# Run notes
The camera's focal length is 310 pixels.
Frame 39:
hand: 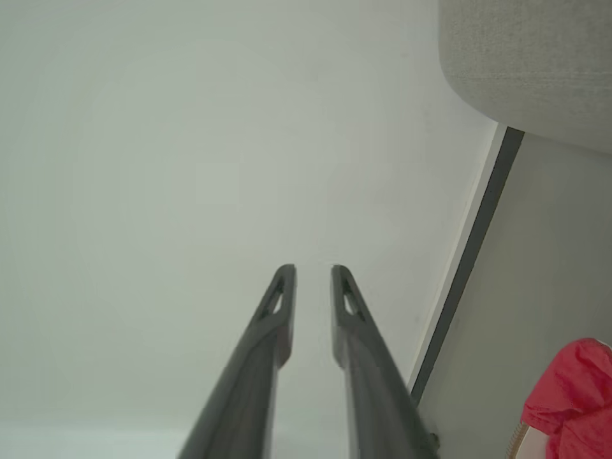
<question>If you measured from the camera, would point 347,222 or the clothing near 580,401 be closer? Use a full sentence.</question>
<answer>For point 347,222 versus the clothing near 580,401, closer to the camera is the clothing near 580,401.</answer>
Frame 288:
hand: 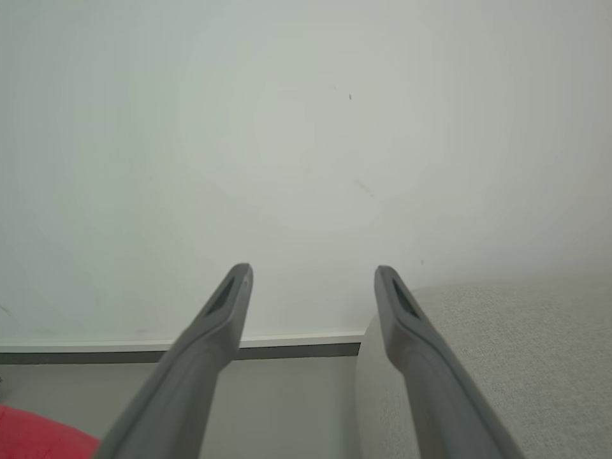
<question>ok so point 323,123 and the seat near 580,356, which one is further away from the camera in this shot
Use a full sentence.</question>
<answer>Between point 323,123 and the seat near 580,356, the greater distance from the camera belongs to point 323,123.</answer>
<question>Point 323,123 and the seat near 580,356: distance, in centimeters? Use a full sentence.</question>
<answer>The distance separating point 323,123 and the seat near 580,356 is roughly 49.5 cm.</answer>
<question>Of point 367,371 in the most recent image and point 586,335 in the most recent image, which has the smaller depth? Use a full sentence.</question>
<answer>Of point 367,371 in the most recent image and point 586,335 in the most recent image, the lower depth value goes to point 586,335 in the most recent image.</answer>
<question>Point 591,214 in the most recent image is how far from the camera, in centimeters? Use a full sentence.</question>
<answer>The z-distance from the camera to point 591,214 in the most recent image is 60.7 cm.</answer>
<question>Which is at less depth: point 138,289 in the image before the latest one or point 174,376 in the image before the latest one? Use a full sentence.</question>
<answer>Of point 138,289 in the image before the latest one and point 174,376 in the image before the latest one, nearest the camera position is point 138,289 in the image before the latest one.</answer>
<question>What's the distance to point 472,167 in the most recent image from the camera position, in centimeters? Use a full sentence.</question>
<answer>Point 472,167 in the most recent image appears at a camera distance of 59.2 cm.</answer>
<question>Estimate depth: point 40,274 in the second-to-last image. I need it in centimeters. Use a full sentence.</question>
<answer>Seen from the camera, point 40,274 in the second-to-last image lies at a depth of 68.9 cm.</answer>
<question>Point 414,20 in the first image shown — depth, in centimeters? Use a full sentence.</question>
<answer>From where the picture was taken, point 414,20 in the first image shown is about 53.6 cm away.</answer>
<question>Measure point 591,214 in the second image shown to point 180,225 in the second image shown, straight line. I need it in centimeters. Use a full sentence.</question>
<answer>From point 591,214 in the second image shown to point 180,225 in the second image shown it is 85.2 cm.</answer>
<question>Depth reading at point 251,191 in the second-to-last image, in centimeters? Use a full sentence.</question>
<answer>The range from the camera to point 251,191 in the second-to-last image is 64.6 cm.</answer>
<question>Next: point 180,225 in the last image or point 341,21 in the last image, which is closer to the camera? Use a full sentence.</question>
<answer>Of point 341,21 in the last image and point 180,225 in the last image, the one nearer the lens is point 341,21 in the last image.</answer>
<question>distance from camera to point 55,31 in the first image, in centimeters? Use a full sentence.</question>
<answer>The distance between the camera and point 55,31 in the first image comes out to 51.1 cm.</answer>
